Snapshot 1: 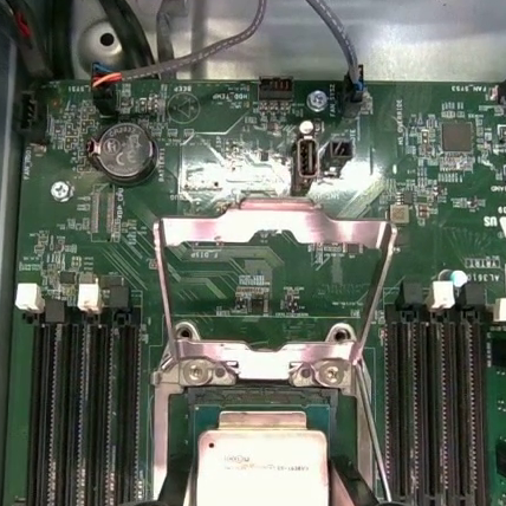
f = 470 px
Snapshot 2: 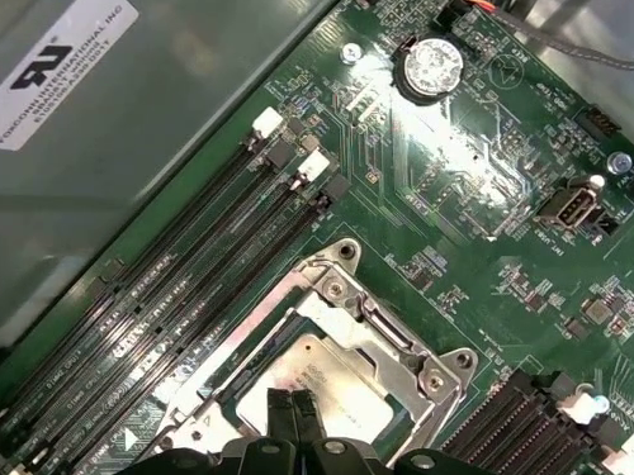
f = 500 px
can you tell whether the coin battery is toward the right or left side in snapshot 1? left
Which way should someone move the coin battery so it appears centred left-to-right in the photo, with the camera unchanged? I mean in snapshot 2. left
